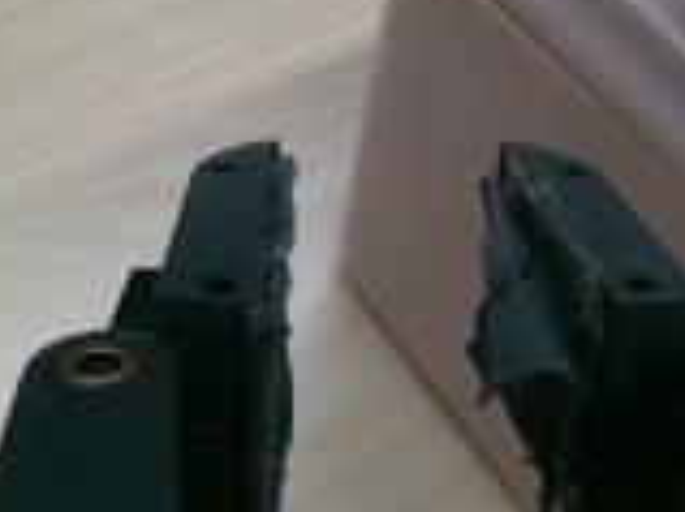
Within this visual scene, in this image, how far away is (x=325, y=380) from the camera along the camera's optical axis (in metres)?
0.257

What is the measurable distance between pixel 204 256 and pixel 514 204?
0.121 feet

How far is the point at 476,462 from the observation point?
24.9 cm

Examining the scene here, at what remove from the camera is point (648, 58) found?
0.140 metres

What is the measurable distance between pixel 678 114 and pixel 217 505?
0.094 m

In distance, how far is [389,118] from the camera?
21.4 cm

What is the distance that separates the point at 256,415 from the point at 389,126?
0.143 meters

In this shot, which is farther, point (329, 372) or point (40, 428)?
point (329, 372)

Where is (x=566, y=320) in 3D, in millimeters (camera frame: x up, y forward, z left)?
(-6, 86, -20)

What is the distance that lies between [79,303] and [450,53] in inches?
5.27

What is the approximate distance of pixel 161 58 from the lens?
1.033 ft

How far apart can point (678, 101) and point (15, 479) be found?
0.368 feet

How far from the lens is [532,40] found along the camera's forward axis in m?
0.158

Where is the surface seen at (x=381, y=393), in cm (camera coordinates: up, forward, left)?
(-3.7, 25.7, -1.0)

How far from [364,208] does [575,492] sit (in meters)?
0.165

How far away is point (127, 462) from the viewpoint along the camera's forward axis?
63mm

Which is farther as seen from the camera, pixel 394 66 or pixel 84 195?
pixel 84 195

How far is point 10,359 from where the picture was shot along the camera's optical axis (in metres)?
0.248

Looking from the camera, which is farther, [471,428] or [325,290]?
[325,290]

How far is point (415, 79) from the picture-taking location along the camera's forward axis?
0.646 feet

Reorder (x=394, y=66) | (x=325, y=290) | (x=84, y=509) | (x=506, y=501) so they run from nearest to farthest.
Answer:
(x=84, y=509), (x=394, y=66), (x=506, y=501), (x=325, y=290)

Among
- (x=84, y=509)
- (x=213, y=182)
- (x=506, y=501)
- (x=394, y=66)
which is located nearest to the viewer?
(x=84, y=509)

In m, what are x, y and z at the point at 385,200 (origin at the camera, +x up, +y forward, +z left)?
(0.014, 0.234, -0.010)
